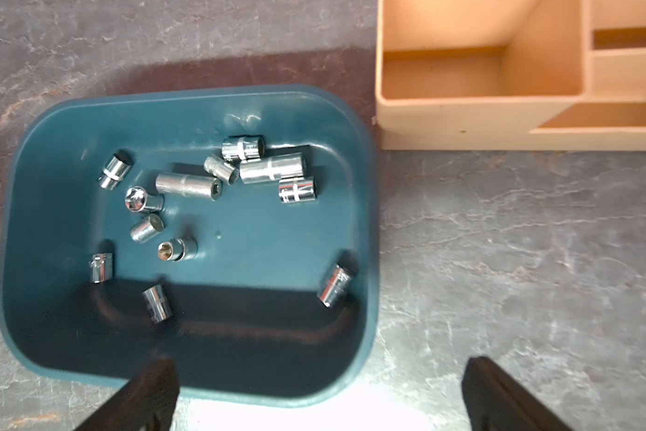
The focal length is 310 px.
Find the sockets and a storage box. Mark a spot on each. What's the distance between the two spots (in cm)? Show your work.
Sockets: pixel (189, 186), depth ≈ 23.9 cm
Storage box: pixel (15, 236), depth ≈ 21.0 cm
Offset in the image plane ≈ 11.1 cm
Depth offset = 23.9 - 21.0 = 2.9 cm
Distance = √(offset in the image plane² + depth offset²) = √(11.1² + 2.9²) = 11.5 cm
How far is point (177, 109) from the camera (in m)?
0.205
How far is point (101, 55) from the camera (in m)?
0.288
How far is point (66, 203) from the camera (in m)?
0.243
